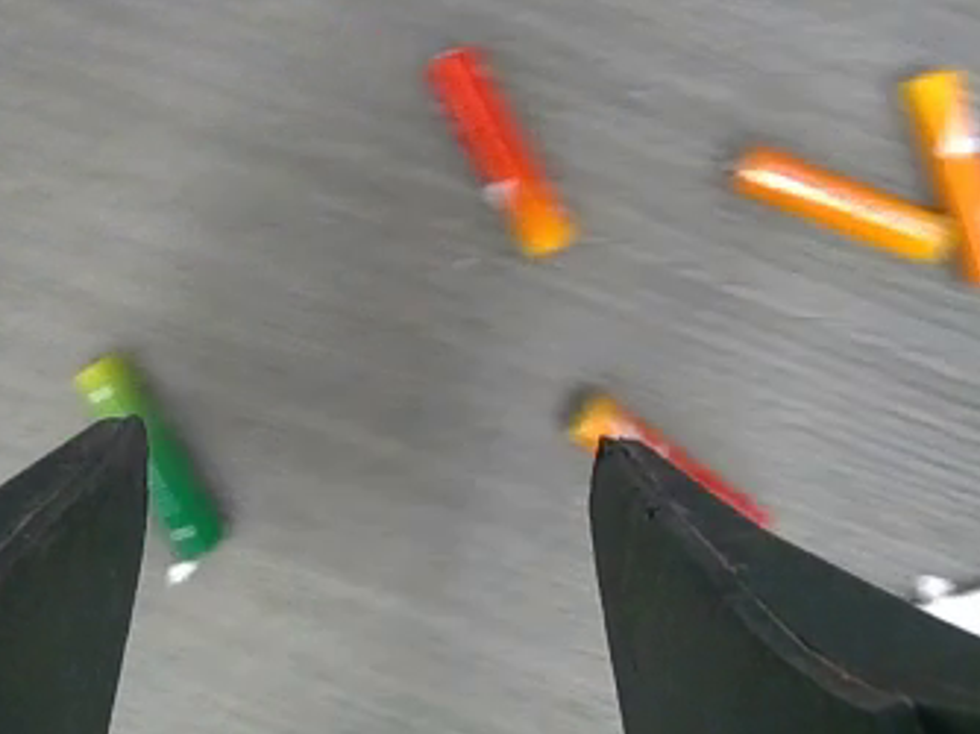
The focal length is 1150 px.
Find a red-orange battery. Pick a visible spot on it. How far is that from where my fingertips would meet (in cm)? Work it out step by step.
Where the fingertips would meet: at (364, 455), depth ~ 14.9 cm
Red-orange battery: at (488, 133), depth ~ 21.8 cm
Ahead = object depth - fingertip depth = 21.8 - 14.9 = 6.9 cm
Right of the fingertips ~ 2.2 cm
Down from the fingertips ~ -5.3 cm
Straight-line distance = sqrt(ahead**2 + right**2 + down**2) = sqrt(6.9**2 + 2.2**2 + (-5.3)**2) = 9.0 cm
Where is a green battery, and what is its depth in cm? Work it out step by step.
Location: (110, 383)
Edges: (100, 358), (206, 554)
Span in the image = sqrt((206 - 100)**2 + (554 - 358)**2) = 223 px
Physical span ~ 4.3 cm
Depth = focal length * physical span / span in the image = 1150 * 4.3 / 223 = 22.2 cm
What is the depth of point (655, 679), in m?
0.112
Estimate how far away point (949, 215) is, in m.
0.224
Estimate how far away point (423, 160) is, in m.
0.227
